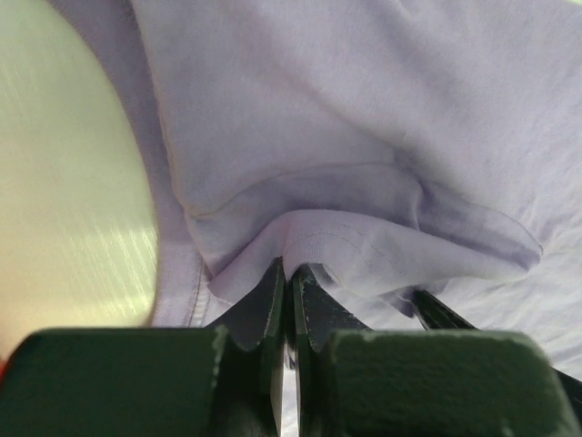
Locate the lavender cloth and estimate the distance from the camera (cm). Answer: x=364, y=137, 15cm
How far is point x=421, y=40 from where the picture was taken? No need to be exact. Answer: ~13cm
